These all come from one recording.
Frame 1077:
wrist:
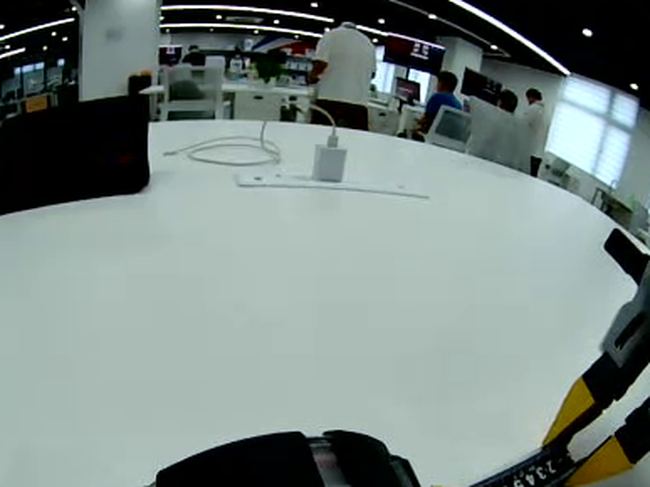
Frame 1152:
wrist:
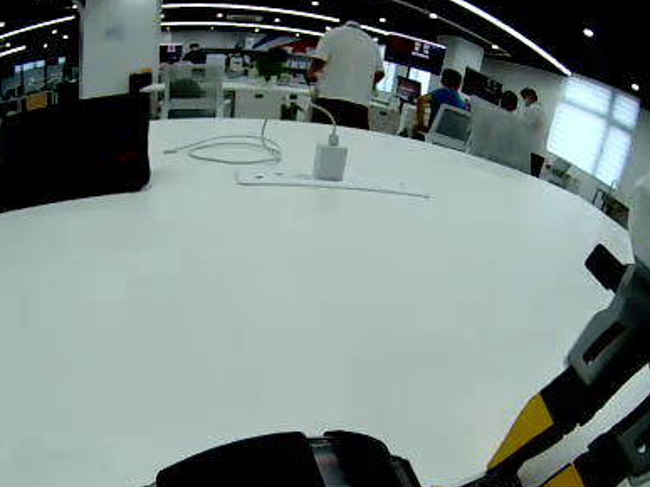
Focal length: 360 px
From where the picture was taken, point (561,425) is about 13.0 centimeters away.
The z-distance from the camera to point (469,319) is 27.2 centimeters.
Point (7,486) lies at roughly 8.4 centimeters from the camera.
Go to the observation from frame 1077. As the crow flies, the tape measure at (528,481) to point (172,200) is 41.4 centimeters.
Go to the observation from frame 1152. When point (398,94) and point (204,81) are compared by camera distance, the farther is point (398,94).
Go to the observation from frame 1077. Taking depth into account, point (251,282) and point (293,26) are 673.7 centimeters apart.
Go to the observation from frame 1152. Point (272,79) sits 329.7 centimeters from the camera.
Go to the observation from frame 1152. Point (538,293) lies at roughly 35.0 centimeters from the camera.
